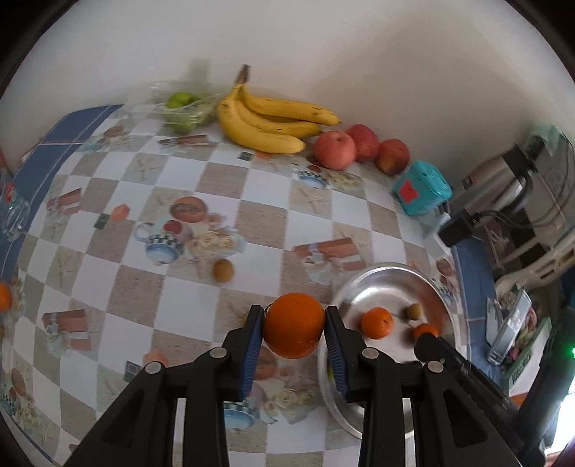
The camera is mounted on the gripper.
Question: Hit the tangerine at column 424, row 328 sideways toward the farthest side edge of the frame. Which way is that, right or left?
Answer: left

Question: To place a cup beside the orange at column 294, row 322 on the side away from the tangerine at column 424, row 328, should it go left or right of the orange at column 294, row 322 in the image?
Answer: left

